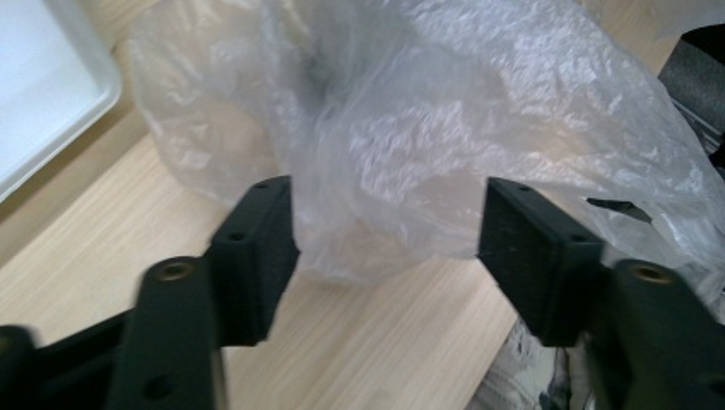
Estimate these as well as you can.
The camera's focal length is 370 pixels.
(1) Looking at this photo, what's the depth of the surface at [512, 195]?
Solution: About 9.2 centimeters.
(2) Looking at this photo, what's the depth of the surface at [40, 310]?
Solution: About 17.4 centimeters.
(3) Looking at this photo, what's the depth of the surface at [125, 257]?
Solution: About 18.7 centimeters.
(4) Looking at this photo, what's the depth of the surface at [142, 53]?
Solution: About 20.4 centimeters.
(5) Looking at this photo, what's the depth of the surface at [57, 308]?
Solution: About 17.5 centimeters.
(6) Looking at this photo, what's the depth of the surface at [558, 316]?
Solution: About 7.7 centimeters.
